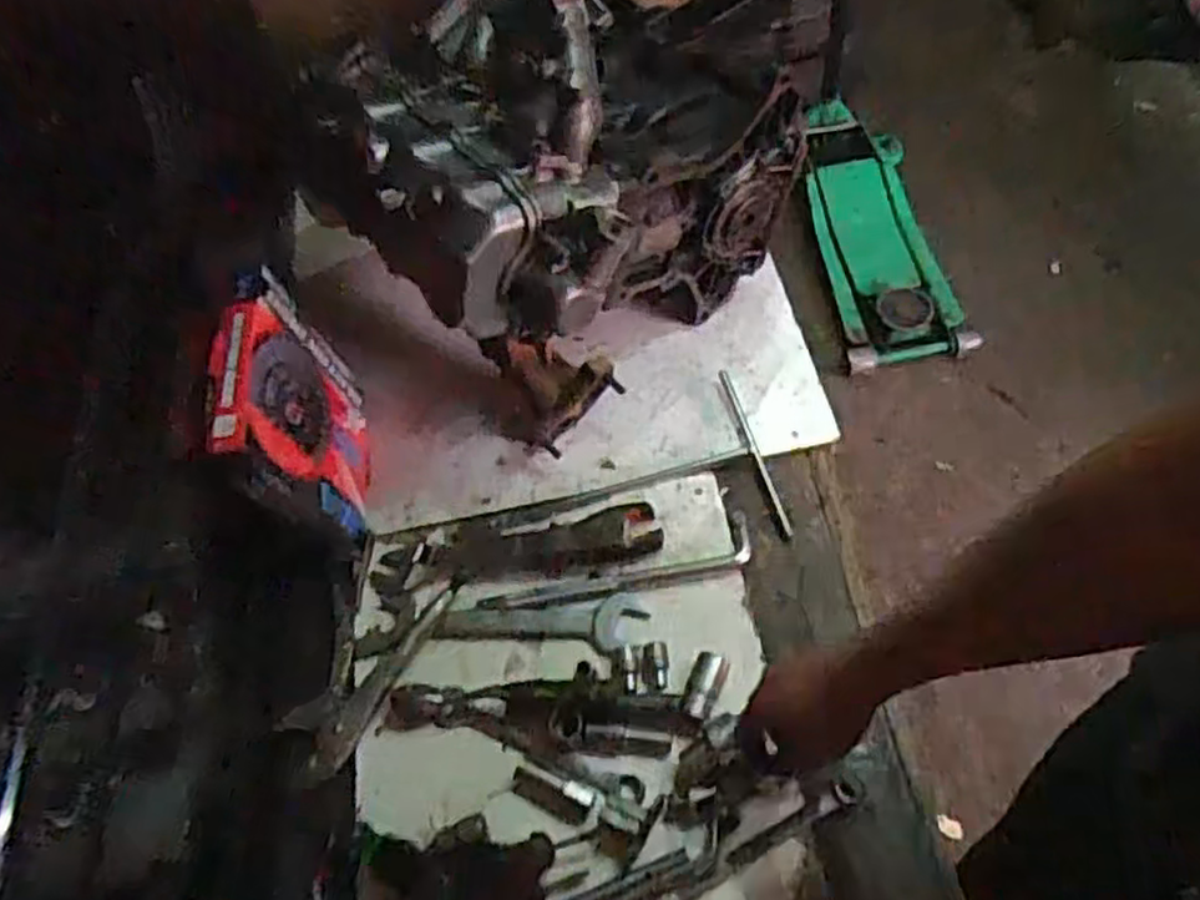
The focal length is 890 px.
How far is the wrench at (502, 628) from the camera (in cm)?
81.6
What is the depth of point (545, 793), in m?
0.730
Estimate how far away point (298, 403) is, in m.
0.816
